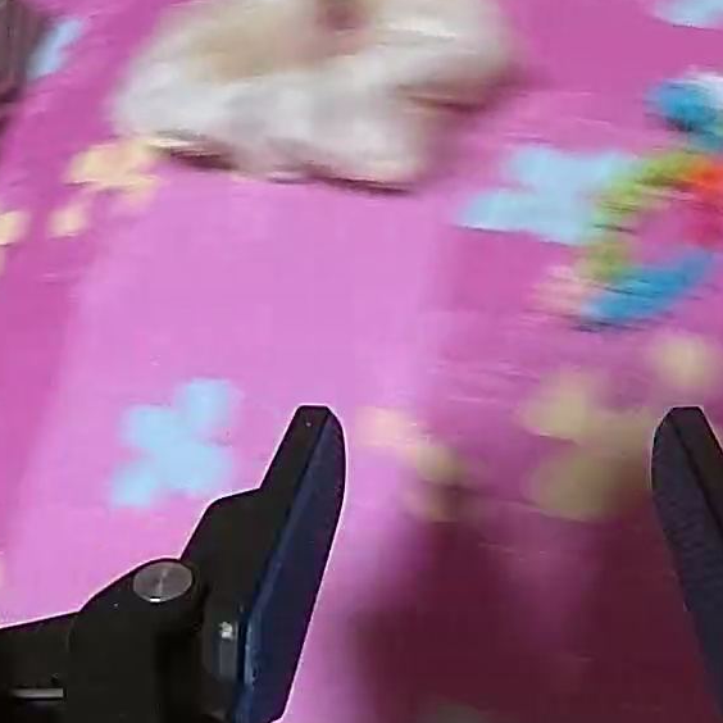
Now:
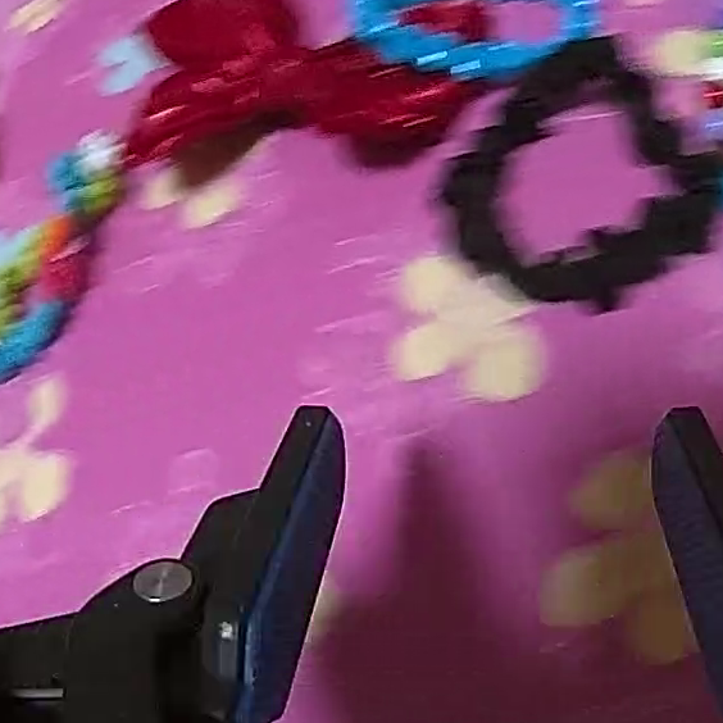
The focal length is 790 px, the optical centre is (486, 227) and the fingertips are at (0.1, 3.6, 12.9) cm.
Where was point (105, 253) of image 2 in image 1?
out of view
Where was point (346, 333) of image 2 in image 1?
out of view
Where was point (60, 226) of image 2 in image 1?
[698, 165]
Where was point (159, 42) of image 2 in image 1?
out of view
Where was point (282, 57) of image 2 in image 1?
out of view
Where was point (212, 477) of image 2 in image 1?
out of view
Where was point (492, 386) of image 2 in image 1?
out of view
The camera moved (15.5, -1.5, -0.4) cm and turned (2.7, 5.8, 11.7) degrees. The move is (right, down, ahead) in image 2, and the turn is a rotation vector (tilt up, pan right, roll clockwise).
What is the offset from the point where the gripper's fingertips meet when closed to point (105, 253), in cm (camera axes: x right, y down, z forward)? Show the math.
Match in image 1: out of view, so can't triangulate
Depth by eye ≈ 21.1 cm
Right of the camera ≈ -11.1 cm
Down from the camera ≈ 0.7 cm
Offset = (right, down, depth) − fingertips = (-11.1, 0.7, 21.1) − (0.1, 3.6, 12.9) = (-11.2, -2.9, 8.2) cm
If I closed now, would that point be between the fingertips? no
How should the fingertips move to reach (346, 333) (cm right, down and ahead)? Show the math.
Match in image 1: out of view, so can't triangulate
Depth by eye ≈ 18.0 cm
Right of the camera = (x − centre x) × depth ÷ focal length = (346 − 486) × 18.0 ÷ 790 = -3.2 cm
Down from the camera = (y − centre y) × depth ÷ focal length = (333 − 227) × 18.0 ÷ 790 = 2.4 cm
Offset = (right, down, depth) − fingertips = (-3.2, 2.4, 18.0) − (0.1, 3.6, 12.9) = (-3.3, -1.2, 5.1) cm
If I closed now, would that point be between the fingertips? no
